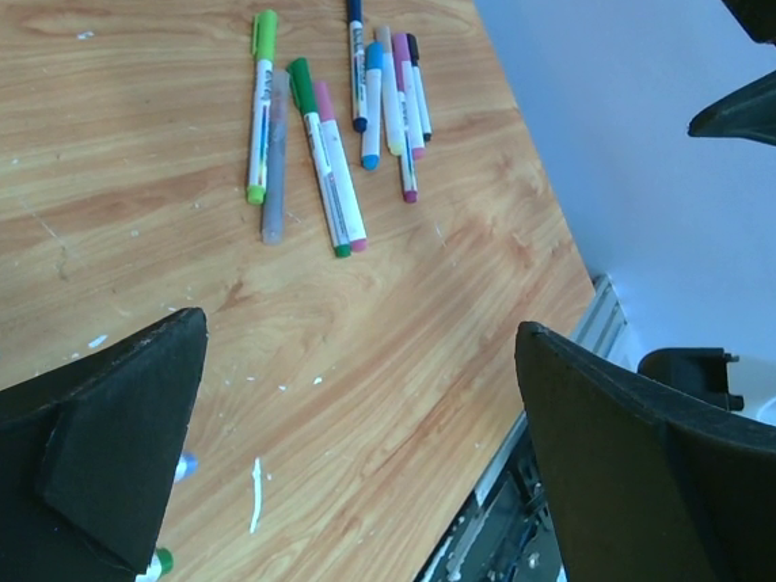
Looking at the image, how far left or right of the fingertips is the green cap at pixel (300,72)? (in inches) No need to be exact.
left: 2
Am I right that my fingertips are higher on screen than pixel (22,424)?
yes
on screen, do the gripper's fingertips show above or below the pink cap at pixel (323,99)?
below
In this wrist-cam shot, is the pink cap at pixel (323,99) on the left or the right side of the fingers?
left
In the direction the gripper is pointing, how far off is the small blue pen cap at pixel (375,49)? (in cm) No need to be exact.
33
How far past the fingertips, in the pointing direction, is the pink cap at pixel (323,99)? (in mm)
239
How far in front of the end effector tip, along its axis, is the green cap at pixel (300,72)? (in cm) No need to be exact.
25
